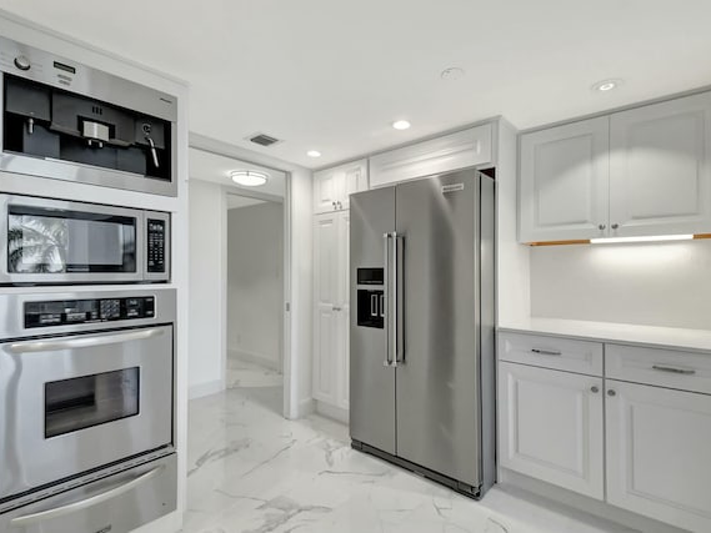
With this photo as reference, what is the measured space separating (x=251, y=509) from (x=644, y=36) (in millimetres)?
2929

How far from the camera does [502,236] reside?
91.9 inches

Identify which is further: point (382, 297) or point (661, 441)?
point (382, 297)

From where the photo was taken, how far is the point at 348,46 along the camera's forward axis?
5.36 feet

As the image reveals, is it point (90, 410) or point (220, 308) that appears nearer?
point (90, 410)

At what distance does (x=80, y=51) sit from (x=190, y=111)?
2.30 feet

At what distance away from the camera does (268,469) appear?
2494 millimetres

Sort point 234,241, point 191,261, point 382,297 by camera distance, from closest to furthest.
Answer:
point 382,297 → point 191,261 → point 234,241

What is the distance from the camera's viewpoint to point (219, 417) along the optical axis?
343 cm

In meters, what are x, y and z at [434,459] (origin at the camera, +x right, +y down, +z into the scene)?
(0.49, 1.19, 2.27)

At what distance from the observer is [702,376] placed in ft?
5.26

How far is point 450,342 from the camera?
222cm

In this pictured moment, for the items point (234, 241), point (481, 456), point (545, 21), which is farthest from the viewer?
point (234, 241)

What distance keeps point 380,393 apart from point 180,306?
4.57ft

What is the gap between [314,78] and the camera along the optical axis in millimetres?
1910

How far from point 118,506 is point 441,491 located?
167 centimetres

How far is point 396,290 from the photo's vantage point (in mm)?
2437

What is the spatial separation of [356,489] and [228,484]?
0.79m

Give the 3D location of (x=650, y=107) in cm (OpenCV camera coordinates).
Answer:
(163, -88, 200)

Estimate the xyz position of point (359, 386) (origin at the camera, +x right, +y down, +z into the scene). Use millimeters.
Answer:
(34, 866, 2698)

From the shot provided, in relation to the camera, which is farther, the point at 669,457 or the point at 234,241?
the point at 234,241

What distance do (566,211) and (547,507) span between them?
1.72m

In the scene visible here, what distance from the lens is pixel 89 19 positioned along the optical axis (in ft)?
4.95
